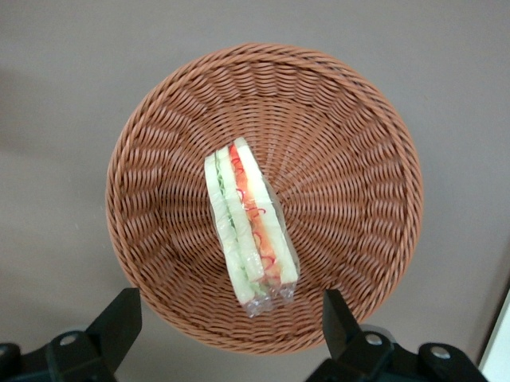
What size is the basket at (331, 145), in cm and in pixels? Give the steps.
Real size ≈ 28.9 cm
Edge pixels: (106, 198), (421, 198)
Size in pixels = 421 − 106 = 315 px
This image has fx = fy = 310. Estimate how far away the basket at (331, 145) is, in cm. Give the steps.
Depth = focal length × real size ÷ size in pixels = 310 × 28.9 ÷ 315 = 28.4 cm
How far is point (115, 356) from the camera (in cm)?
12.2
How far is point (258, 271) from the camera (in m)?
0.221
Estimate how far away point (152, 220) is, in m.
0.322
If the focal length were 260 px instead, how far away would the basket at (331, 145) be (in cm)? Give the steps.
Depth = focal length × real size ÷ size in pixels = 260 × 28.9 ÷ 315 = 23.9 cm
